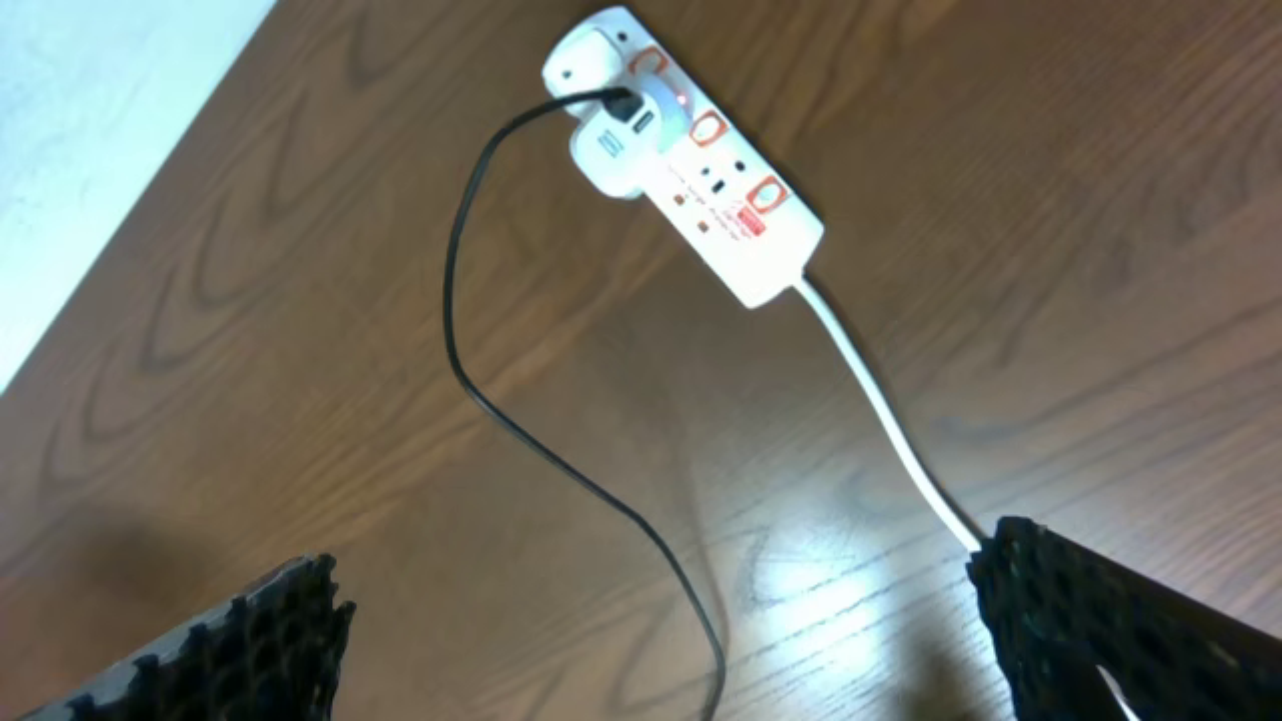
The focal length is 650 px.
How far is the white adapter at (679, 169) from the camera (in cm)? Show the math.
Physical size ≈ 20.6 cm
Edge pixels: (561, 43), (789, 288)
Size in the image = √((789 − 561)² + (288 − 43)²) = 335 px
Distance from the camera = focal length × physical size ÷ size in the image = 650 × 20.6 ÷ 335 = 40.0 cm
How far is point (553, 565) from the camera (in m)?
0.486
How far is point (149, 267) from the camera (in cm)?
56.4
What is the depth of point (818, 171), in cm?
39.6
